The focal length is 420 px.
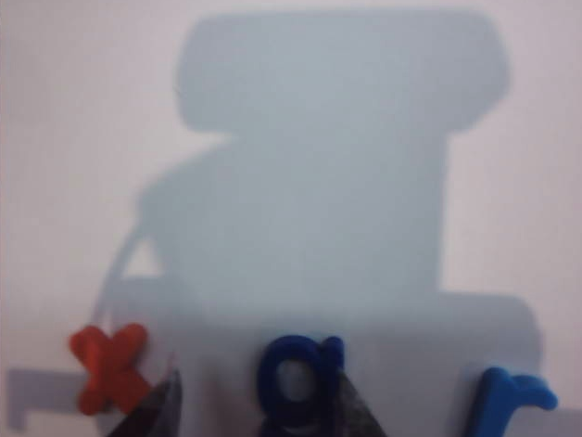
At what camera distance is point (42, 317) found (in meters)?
0.122

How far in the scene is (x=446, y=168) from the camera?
10.6 centimetres

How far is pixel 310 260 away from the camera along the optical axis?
0.112m

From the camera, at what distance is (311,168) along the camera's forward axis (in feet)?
0.362

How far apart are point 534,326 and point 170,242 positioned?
97mm

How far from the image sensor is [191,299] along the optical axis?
0.117m

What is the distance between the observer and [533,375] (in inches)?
4.25

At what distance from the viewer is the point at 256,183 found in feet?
0.368

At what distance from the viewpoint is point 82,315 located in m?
0.121

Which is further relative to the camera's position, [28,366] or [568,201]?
[28,366]

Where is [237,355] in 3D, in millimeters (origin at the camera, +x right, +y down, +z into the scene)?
(-15, 38, 117)

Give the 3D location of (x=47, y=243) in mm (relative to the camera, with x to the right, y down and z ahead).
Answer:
(-69, 7, 120)

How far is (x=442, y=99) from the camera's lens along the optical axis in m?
0.105

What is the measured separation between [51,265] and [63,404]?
0.041m

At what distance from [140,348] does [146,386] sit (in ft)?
0.034

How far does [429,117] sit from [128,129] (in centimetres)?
8.0

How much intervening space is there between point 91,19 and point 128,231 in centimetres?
5.8

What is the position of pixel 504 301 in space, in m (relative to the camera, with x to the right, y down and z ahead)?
(0.054, 0.021, 0.107)

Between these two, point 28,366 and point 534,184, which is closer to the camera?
point 534,184

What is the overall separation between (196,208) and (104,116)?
0.035 metres
